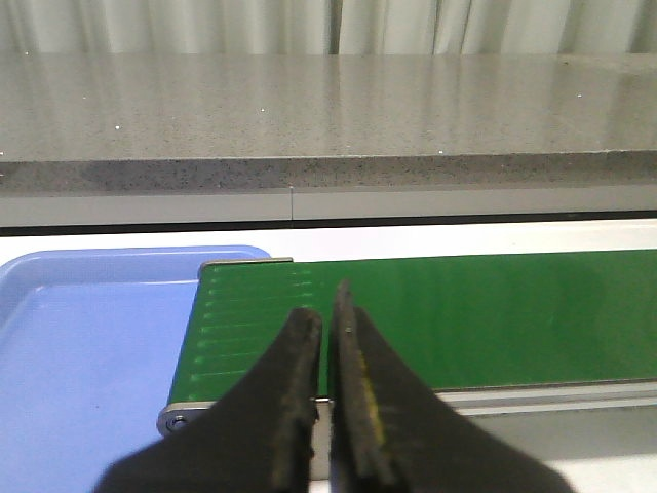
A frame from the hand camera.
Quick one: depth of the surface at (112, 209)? The camera is 0.590 m from the surface at (112, 209).
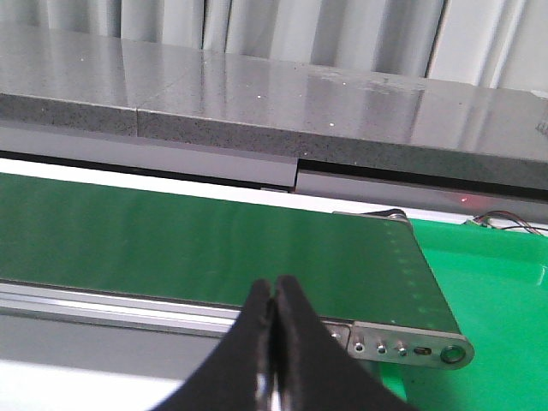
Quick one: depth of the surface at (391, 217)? The camera is 0.422 m from the surface at (391, 217).
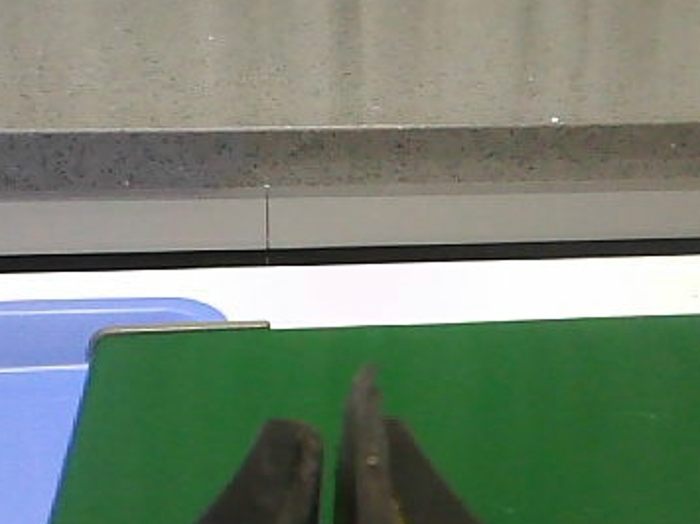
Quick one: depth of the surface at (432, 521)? The camera is 0.089 m from the surface at (432, 521).
